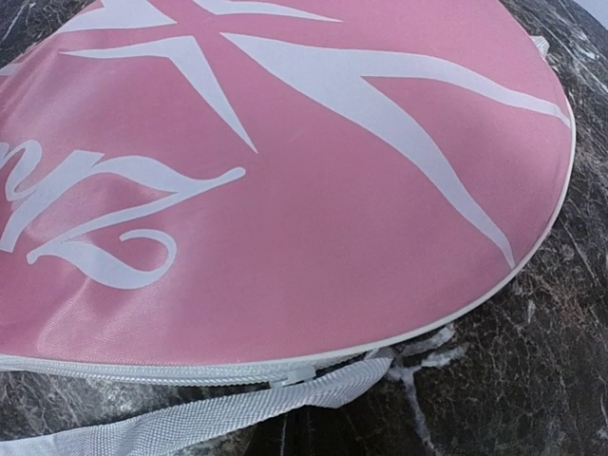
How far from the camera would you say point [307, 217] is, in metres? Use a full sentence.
The depth of point [307, 217] is 0.105 m.

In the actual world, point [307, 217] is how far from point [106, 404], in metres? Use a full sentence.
Point [307, 217] and point [106, 404] sit about 0.100 m from each other.

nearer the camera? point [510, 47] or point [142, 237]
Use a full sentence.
Between point [510, 47] and point [142, 237], the lens is nearest to point [142, 237].

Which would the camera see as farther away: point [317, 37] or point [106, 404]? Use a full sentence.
Ranking point [317, 37] and point [106, 404] by depth, the farther comes out as point [317, 37].

